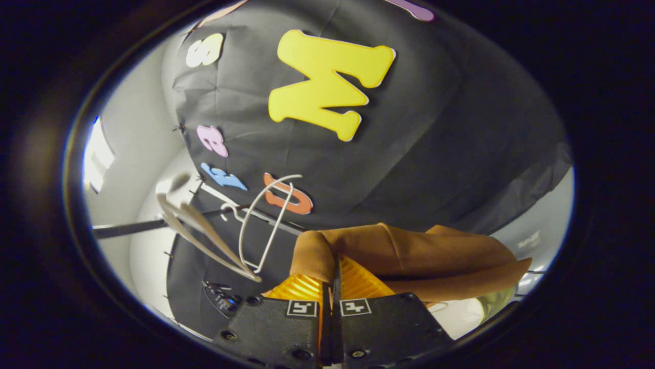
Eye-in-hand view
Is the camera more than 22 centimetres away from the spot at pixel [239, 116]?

yes

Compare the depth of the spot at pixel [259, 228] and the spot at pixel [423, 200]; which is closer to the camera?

It looks like the spot at pixel [423, 200] is nearer.

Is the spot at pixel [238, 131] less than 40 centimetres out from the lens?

no

